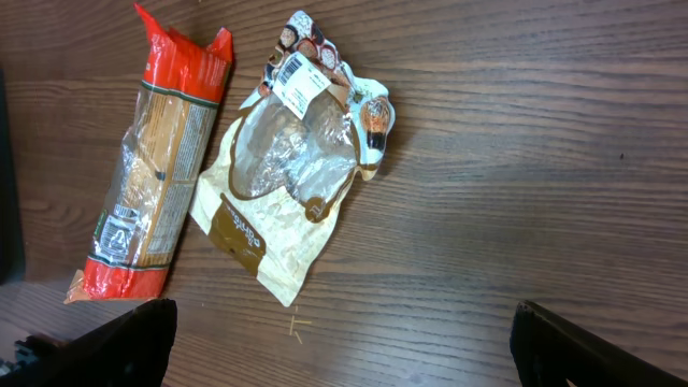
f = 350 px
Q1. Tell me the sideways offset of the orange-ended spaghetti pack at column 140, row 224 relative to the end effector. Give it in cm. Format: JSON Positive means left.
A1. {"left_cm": 19.6}

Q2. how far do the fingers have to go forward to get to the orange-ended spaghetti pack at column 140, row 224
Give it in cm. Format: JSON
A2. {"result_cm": 21.9}

